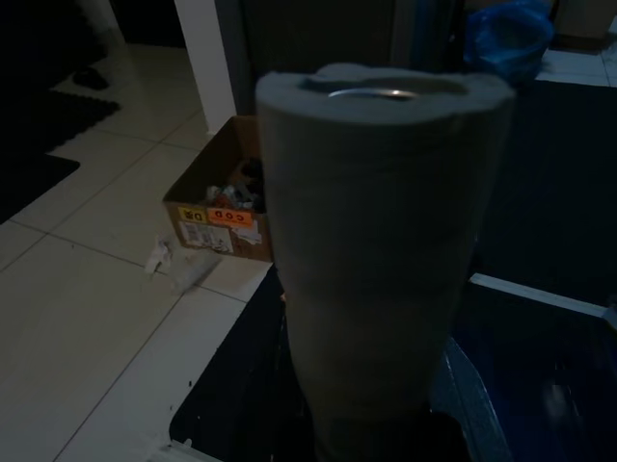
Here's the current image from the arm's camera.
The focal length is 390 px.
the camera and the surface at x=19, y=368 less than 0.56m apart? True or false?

false

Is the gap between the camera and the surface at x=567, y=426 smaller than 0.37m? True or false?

false

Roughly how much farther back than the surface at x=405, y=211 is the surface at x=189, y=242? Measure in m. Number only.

1.11

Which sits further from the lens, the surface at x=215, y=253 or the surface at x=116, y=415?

surface at x=215, y=253

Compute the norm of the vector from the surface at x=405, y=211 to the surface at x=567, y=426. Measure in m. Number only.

0.96

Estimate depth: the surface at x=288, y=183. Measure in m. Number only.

0.06

